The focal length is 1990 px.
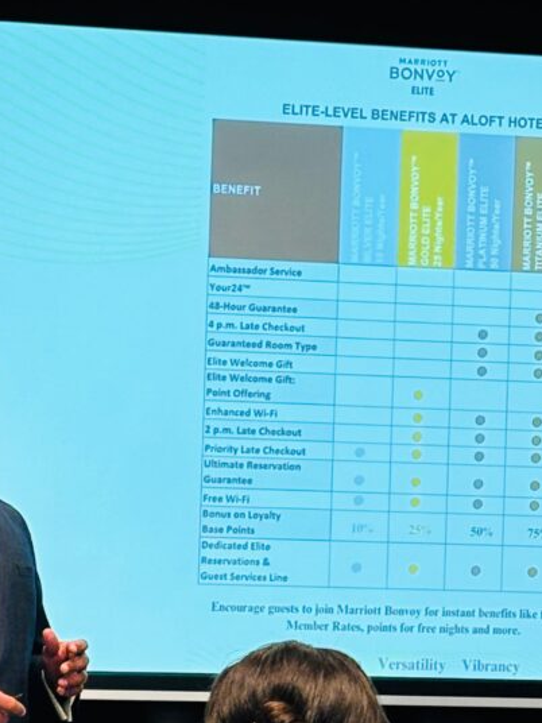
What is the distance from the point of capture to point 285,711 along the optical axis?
2160 mm

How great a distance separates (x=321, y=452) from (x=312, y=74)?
33.8 inches

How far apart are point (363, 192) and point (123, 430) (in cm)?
78

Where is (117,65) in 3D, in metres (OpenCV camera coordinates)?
(-0.34, -0.66, 4.50)

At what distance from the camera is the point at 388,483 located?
4.56 meters

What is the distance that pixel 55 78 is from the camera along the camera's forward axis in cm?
447

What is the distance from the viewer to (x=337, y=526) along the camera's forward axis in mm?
4524

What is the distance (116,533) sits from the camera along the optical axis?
4433 mm

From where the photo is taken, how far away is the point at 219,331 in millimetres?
4504

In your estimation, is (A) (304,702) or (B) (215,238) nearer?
(A) (304,702)

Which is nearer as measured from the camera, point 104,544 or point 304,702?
point 304,702

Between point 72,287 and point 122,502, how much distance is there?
490mm

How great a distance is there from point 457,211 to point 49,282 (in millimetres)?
954

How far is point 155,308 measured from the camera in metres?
4.48

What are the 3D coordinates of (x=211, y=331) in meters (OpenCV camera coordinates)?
(-0.14, -0.07, 4.50)

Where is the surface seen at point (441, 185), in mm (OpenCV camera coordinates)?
(390, -402, 4621)

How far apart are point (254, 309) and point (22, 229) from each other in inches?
21.7

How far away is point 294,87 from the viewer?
180 inches

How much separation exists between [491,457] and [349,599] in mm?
465

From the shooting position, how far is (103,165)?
449cm

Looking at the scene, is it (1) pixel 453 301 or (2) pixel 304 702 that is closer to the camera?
(2) pixel 304 702
